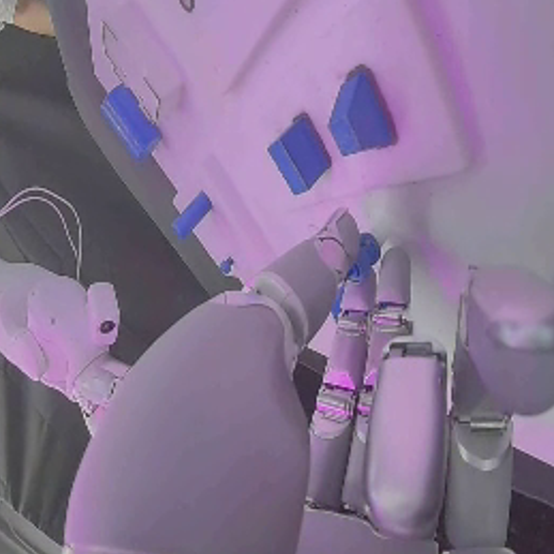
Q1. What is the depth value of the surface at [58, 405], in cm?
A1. 102.6 cm.

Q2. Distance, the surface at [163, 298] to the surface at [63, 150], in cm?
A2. 66.7 cm.

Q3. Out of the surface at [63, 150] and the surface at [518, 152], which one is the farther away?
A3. The surface at [63, 150].

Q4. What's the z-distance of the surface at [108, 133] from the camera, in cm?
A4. 56.7 cm.

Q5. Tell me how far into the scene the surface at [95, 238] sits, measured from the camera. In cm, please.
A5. 106.4 cm.

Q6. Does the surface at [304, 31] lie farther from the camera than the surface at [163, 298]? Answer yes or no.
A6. No.

